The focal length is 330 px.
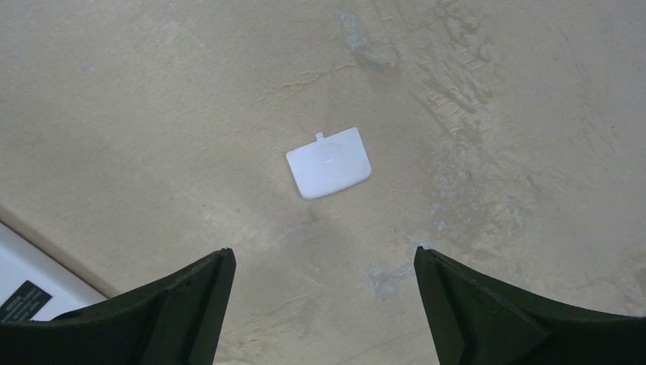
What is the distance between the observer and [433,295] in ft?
0.394

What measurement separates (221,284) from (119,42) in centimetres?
15.3

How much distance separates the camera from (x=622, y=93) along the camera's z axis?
0.760 feet

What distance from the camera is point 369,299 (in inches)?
9.77

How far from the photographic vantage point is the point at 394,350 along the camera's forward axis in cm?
26.3

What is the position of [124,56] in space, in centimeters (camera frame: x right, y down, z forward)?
(-11.6, -7.4, 18.5)

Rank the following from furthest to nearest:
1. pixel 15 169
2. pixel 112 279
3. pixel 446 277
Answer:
pixel 112 279
pixel 15 169
pixel 446 277

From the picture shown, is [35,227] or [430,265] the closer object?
[430,265]

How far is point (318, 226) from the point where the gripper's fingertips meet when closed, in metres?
0.079

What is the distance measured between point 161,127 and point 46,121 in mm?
63

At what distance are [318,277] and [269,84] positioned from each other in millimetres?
136

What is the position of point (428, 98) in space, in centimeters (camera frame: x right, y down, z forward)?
(6.5, -5.8, 21.4)

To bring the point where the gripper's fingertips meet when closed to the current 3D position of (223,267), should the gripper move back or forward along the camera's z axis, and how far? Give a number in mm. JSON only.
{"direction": "back", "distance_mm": 22}

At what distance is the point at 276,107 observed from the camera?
0.203 meters

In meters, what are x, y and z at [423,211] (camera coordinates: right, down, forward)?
(0.067, 0.017, 0.235)

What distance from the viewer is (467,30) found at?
206 mm

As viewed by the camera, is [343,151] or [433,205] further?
[433,205]

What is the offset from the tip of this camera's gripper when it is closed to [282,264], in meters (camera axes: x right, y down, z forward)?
(-0.031, 0.028, 0.083)

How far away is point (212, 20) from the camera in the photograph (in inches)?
7.33

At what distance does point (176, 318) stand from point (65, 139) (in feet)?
0.548

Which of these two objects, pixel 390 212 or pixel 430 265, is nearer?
pixel 430 265

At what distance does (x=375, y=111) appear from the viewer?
21.2cm

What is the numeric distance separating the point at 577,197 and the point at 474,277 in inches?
8.36

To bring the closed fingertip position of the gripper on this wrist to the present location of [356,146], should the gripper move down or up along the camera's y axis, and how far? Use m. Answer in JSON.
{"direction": "up", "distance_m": 0.052}

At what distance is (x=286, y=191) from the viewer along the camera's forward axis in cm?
21.8

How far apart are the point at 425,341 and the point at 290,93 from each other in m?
0.217

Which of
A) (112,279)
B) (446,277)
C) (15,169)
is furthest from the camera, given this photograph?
(112,279)
